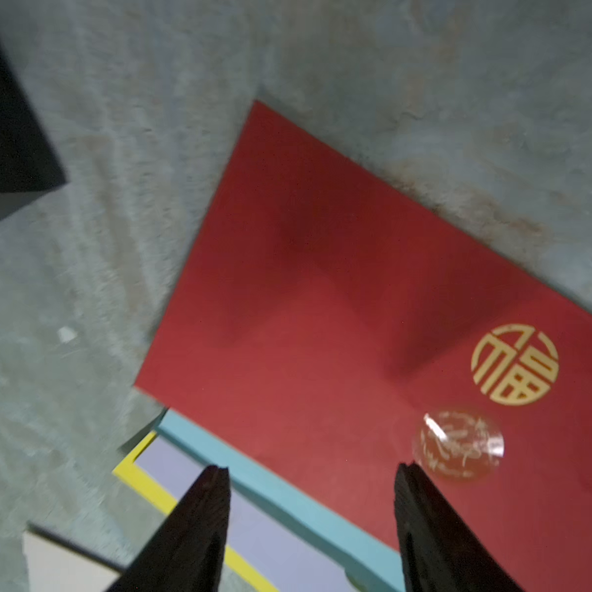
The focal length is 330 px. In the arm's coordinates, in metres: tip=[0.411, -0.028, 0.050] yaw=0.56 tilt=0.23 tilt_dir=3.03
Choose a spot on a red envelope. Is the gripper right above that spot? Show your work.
Red envelope: pixel (336, 308)
Going straight down, the gripper lands at: (327, 390)
Offset right in the picture ≈ 0.003 m
Offset up in the picture ≈ 0.033 m
Picture right, in the arm's axes = (cos(yaw), sin(yaw)) = (cos(0.56), sin(0.56)) = (0.847, 0.531)
Picture up, in the arm's axes = (-sin(yaw), cos(yaw)) = (-0.531, 0.847)
Move = offset right × picture right + offset up × picture up = 0.003 × (0.847, 0.531) + 0.033 × (-0.531, 0.847) = (-0.015, 0.030) m
Target = tip + move = (0.411, -0.028) + (-0.015, 0.030) = (0.396, 0.002) m
Length of the move = √((-0.015)² + 0.030²) = 0.034 m
Lined up (within 0.02 m)? 0.034 ≥ 0.02, so no
